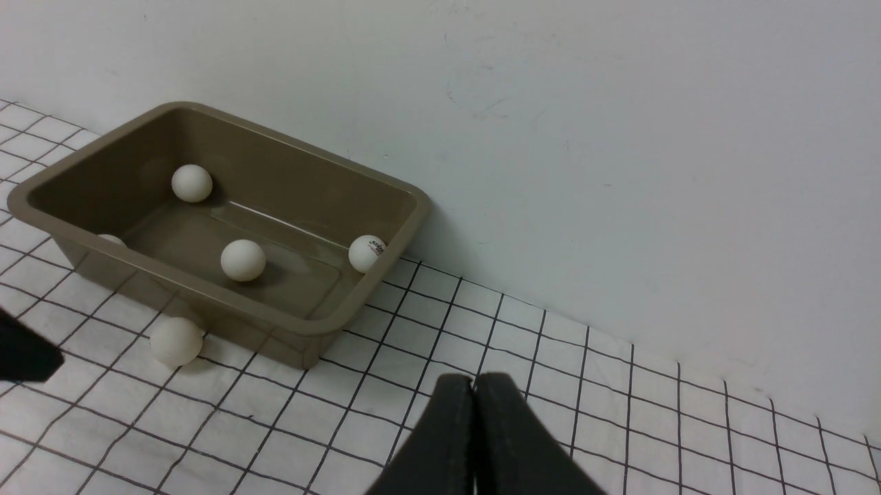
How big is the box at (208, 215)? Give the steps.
Actual span ~ 30.2 cm
Opposite edges: (65, 156), (376, 286)
Span in the image = sqrt((376 - 65)**2 + (286 - 156)**2) = 337 px
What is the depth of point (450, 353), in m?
0.598
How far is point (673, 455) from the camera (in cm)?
56.0
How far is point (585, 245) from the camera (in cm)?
60.2
